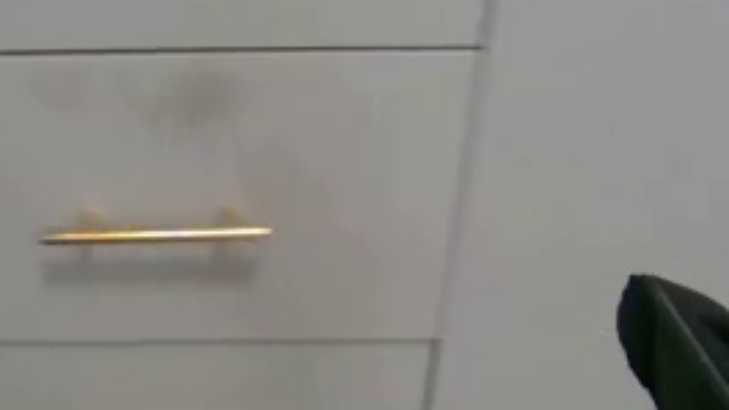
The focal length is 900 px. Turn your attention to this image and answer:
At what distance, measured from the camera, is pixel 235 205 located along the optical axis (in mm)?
643

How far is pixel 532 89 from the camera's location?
2.070 feet

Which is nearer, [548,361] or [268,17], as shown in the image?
[268,17]

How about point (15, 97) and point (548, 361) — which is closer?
point (15, 97)

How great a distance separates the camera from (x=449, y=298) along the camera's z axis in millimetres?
714

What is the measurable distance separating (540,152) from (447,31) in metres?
0.116

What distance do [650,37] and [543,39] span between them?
0.068 meters

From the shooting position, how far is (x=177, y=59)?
0.579 m

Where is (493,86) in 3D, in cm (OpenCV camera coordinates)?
(8.1, -7.6, 62.5)

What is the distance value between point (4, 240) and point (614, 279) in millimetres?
461

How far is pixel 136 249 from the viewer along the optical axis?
649 mm

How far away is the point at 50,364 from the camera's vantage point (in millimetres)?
698

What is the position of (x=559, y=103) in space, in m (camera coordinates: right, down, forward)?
(0.126, -0.065, 0.639)

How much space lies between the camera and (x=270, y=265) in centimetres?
67.5

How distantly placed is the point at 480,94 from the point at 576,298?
0.200 metres

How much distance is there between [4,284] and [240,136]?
0.218 metres

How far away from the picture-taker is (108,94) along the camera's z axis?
58.4 cm

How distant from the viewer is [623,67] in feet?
2.071

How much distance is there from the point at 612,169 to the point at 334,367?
0.258 m

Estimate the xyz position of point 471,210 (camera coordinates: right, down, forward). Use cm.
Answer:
(7.4, 0.5, 67.4)
